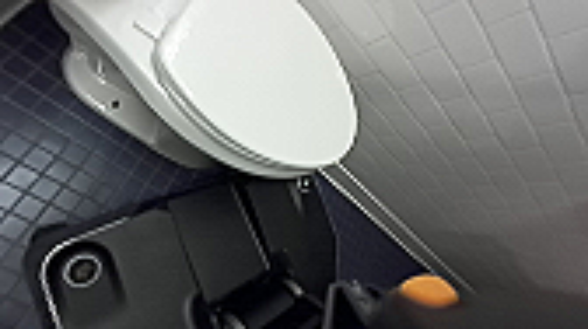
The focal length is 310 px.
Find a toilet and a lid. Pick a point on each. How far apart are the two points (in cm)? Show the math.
Toilet: pixel (211, 75), depth ~ 51.8 cm
Lid: pixel (246, 64), depth ~ 56.4 cm
Gap in the image plane ~ 6.1 cm
Depth gap = 56.4 - 51.8 = 4.6 cm
Total distance = sqrt(gap in the image plane**2 + depth gap**2) = sqrt(6.1**2 + 4.6**2) = 7.6 cm
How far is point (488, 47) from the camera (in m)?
0.629
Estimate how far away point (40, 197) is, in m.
0.735
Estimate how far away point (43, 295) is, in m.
0.506
